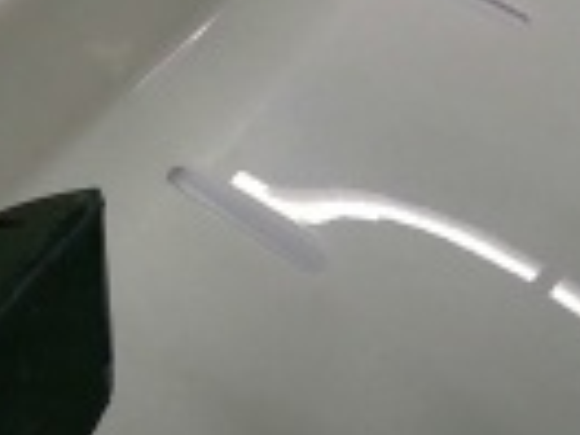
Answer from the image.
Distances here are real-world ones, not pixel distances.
The segment joining point (182, 142) and point (445, 235) has a length of 5.2 centimetres.
The segment joining point (221, 147) and point (511, 94) has a length of 5.4 centimetres.
The depth at point (511, 94) is 17.2 centimetres.
